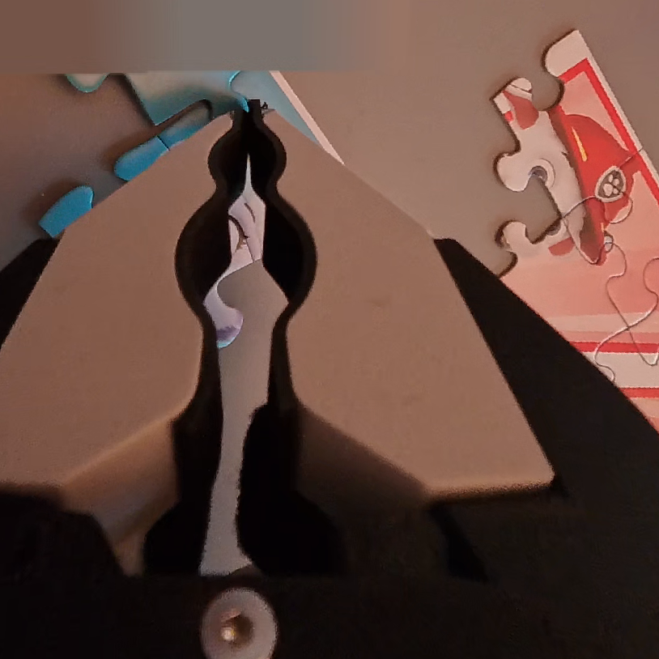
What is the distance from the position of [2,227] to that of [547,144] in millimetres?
142

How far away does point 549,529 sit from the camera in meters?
0.069

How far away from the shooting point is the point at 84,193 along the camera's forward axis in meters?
0.136

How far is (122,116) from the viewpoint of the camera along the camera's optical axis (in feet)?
0.447

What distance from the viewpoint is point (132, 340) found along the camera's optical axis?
3.10 inches

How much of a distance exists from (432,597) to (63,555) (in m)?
0.031

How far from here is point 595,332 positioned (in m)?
0.200

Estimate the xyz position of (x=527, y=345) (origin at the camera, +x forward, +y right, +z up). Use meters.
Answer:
(0.085, 0.023, -0.001)

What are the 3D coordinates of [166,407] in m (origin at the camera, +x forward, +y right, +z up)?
(0.072, -0.018, -0.008)

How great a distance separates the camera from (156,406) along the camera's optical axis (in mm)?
73

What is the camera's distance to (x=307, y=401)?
75mm

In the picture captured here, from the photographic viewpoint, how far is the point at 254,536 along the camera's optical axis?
0.174 meters

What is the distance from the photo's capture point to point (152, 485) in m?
0.074

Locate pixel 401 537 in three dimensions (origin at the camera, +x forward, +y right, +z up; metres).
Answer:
(0.066, 0.006, -0.017)
